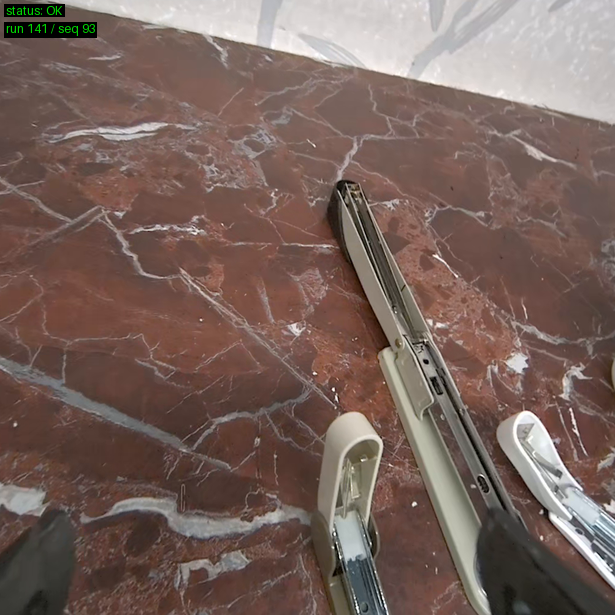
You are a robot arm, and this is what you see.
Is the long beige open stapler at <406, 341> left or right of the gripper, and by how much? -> Right: 0.09 meters
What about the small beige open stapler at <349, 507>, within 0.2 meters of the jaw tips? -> Yes
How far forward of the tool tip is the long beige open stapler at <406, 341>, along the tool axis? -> 0.17 meters
